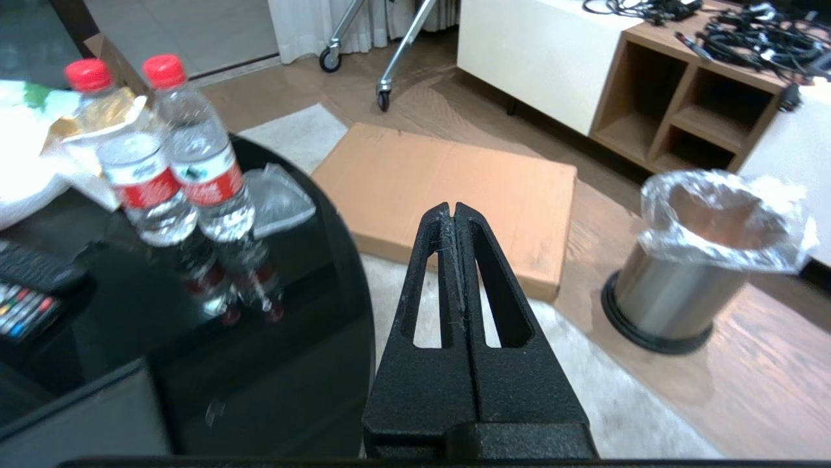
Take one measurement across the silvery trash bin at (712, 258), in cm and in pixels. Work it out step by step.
Actual size: about 36.8 cm
Opposite edges: (675, 353), (744, 178)
Size in the image = sqrt((744 - 675)^2 + (353 - 178)^2) = 188 px
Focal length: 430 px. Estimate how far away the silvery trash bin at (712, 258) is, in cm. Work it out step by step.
Distance = focal length * actual size / size in the image = 430 * 36.8 / 188 = 84.2 cm
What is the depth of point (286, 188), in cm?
55.5
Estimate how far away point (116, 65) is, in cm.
131.6
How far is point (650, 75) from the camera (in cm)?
123.5
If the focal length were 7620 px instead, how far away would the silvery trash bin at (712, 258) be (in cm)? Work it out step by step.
Distance = focal length * actual size / size in the image = 7620 * 36.8 / 188 = 1491.6 cm
